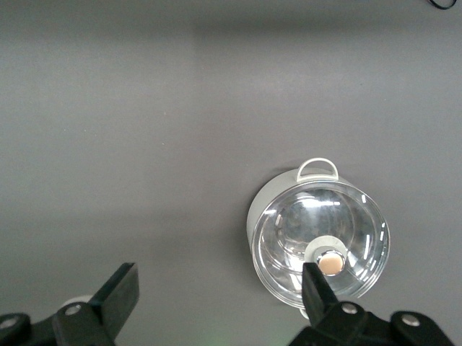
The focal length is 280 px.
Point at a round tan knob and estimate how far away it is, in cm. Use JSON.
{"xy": [330, 262], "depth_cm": 42.6}
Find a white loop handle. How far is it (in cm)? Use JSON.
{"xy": [334, 176], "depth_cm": 48.0}
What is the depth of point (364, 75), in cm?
55.9
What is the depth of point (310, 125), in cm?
57.7
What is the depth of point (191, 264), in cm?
63.0
